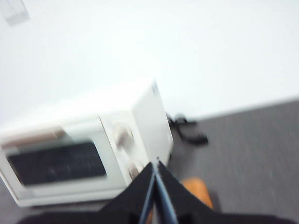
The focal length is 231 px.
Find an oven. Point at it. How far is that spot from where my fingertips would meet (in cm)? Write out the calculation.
Where the fingertips would meet: pixel (156, 167), depth ≈ 13.4 cm
Oven: pixel (86, 154), depth ≈ 45.8 cm
Forward = object depth − fingertip depth = 45.8 − 13.4 = 32.4 cm
Right of the fingertips ≈ -13.8 cm
Down from the fingertips ≈ 3.8 cm
Straight-line distance = √(forward² + right² + down²) = √(32.4² + (-13.8)² + 3.8²) = 35.4 cm
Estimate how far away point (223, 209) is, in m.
0.40
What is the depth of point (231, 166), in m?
0.51
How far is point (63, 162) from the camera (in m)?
0.48
